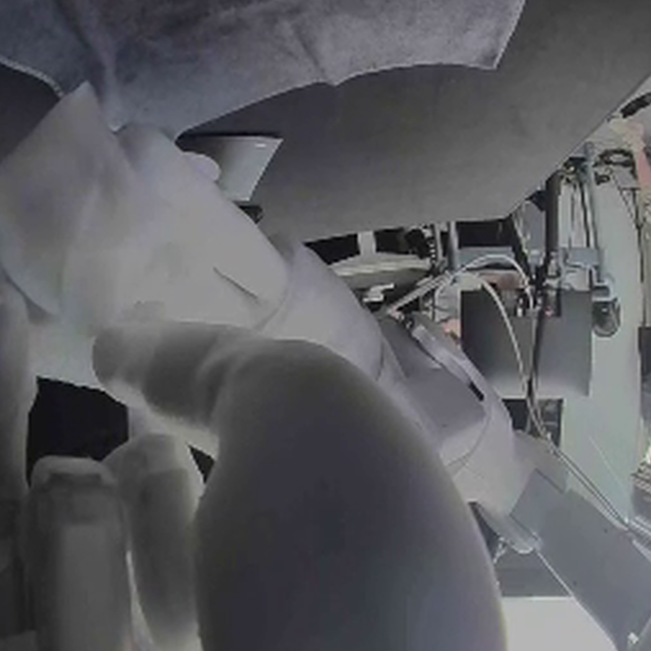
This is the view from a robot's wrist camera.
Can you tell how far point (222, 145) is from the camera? 0.317 metres
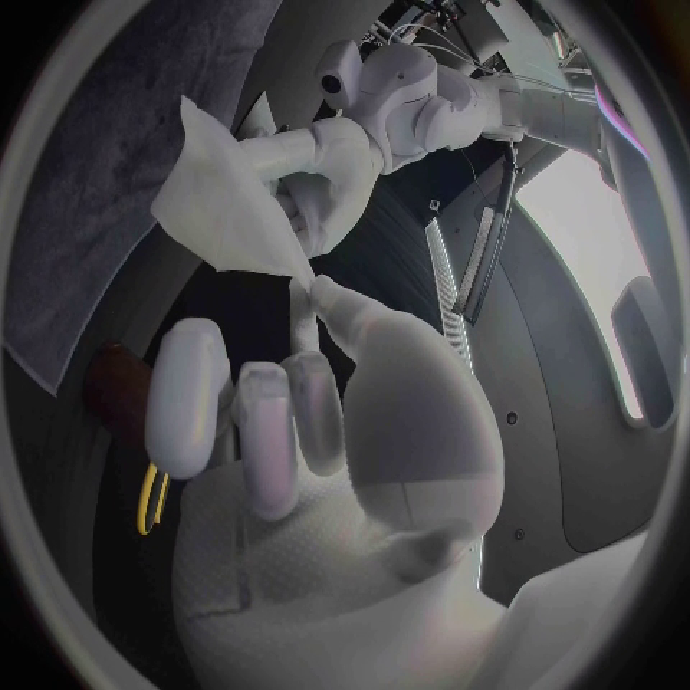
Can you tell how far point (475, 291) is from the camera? 0.616 metres
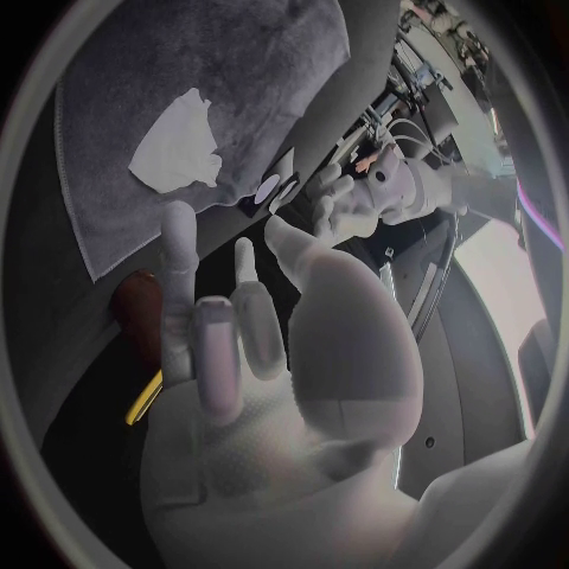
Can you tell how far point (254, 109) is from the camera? 0.149 metres
